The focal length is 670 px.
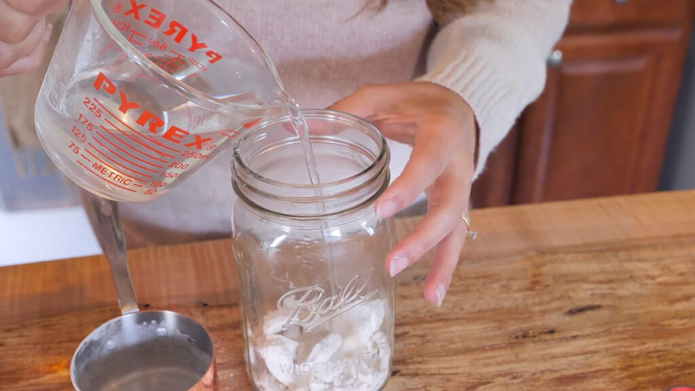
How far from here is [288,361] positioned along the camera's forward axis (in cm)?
52

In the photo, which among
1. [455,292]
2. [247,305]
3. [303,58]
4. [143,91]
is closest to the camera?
[143,91]

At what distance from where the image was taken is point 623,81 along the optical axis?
1465 mm

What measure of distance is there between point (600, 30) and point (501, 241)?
2.81 feet

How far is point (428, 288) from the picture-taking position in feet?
1.78

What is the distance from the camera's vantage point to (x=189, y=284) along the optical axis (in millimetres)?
668

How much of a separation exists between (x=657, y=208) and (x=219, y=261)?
496mm

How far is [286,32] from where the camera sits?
0.77 metres

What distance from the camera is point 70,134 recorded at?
0.45 metres

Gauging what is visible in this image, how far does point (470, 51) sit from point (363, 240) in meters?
0.29

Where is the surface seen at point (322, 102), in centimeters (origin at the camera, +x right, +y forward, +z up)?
(-3, 83, 11)

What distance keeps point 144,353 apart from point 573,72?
3.87 feet

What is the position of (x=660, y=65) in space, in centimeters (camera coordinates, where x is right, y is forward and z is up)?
(68, 146, 28)

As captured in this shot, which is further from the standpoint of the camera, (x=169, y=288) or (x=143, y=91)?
(x=169, y=288)

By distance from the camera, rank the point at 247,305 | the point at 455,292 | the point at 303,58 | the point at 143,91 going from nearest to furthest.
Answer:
the point at 143,91 → the point at 247,305 → the point at 455,292 → the point at 303,58

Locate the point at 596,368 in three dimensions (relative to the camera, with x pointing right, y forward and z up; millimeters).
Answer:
(211, 573, -147)

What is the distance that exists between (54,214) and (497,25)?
161 cm

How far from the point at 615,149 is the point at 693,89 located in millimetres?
234

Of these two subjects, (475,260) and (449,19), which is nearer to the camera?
(475,260)

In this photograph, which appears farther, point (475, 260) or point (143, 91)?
point (475, 260)

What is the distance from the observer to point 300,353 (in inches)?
20.5

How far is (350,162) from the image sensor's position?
55cm

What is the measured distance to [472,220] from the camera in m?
0.75
